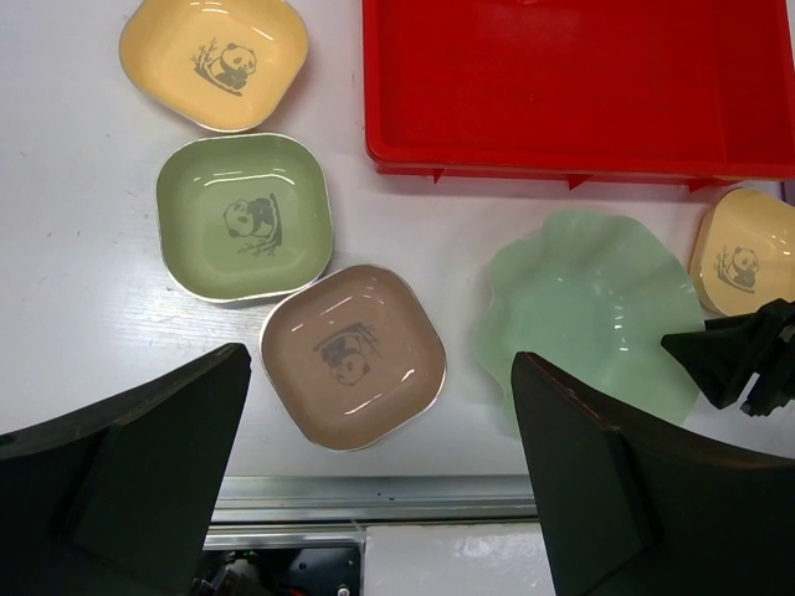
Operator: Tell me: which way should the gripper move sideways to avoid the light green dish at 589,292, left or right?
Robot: left
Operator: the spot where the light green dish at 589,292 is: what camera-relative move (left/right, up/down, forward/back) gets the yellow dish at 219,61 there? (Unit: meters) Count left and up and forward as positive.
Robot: (-0.365, -0.217, +0.042)
